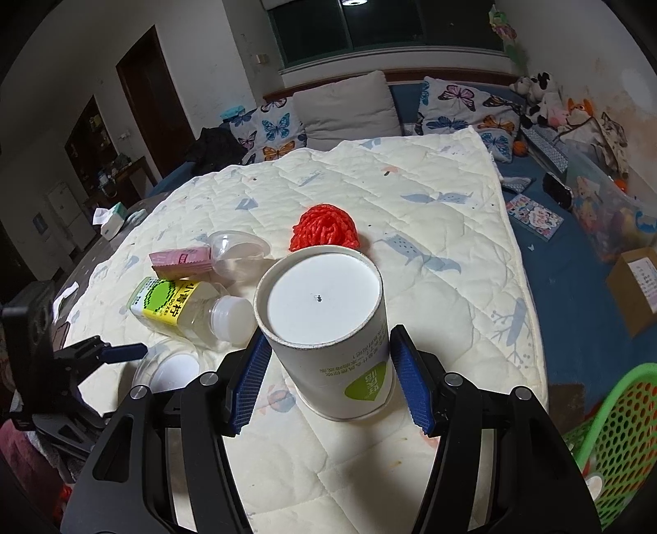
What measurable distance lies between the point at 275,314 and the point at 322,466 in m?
0.11

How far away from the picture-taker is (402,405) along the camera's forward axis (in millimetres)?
143

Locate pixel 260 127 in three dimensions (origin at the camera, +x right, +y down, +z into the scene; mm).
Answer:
(-473, -925, 1484)

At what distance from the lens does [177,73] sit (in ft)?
4.71

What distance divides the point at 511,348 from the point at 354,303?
14.1cm

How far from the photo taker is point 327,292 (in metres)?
0.10

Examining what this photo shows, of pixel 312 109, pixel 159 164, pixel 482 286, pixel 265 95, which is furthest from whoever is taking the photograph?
pixel 159 164

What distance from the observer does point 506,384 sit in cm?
12.7

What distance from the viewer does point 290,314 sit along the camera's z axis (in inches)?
3.77

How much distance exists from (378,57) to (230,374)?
232.5cm

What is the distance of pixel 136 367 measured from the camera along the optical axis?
0.680 feet

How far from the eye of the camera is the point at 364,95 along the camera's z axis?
1191mm

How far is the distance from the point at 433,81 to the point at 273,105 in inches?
40.27

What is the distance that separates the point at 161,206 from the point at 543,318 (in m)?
1.01

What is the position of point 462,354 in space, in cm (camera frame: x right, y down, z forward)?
(9.4, 6.4, 15.5)

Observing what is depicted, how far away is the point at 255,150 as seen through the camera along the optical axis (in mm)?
1546

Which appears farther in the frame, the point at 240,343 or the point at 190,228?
the point at 190,228

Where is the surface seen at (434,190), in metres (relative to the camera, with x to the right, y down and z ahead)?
(0.139, -0.100, 0.309)

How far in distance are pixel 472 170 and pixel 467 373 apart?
0.29 meters

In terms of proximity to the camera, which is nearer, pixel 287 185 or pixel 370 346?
pixel 370 346

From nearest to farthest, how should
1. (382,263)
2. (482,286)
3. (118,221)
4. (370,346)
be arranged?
(370,346), (482,286), (382,263), (118,221)

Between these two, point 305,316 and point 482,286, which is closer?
point 305,316

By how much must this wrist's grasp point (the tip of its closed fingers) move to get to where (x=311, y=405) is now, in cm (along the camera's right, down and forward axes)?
(-1.2, 4.8, 0.6)

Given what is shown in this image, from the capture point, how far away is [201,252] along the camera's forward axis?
0.22 metres

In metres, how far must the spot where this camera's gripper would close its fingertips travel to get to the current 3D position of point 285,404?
0.08

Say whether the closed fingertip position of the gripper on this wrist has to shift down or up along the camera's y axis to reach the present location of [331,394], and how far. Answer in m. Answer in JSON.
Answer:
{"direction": "down", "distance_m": 0.024}

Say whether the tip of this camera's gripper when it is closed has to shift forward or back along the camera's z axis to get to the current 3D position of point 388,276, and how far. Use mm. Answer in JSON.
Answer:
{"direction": "forward", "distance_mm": 96}
